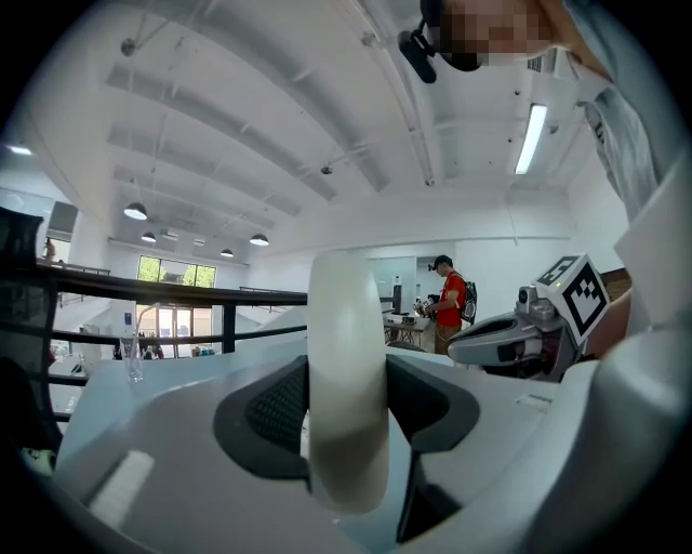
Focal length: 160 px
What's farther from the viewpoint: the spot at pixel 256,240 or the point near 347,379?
The spot at pixel 256,240.
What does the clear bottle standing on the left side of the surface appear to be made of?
It appears to be made of transparent plastic.
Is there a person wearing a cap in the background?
Yes, a person in the background is wearing a dark cap.
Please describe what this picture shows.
A wide-angle view from a gripper shows a smooth pale object held between two dark fingertips above a light-coloured surface, with a second gripper bearing a black-and-white marker cube and a person in a red shirt in a bright, high-ceilinged room.
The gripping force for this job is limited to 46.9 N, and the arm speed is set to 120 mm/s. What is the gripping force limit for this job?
46.9 N
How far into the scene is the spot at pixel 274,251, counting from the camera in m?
The spot at pixel 274,251 sits about 5.52 m away.
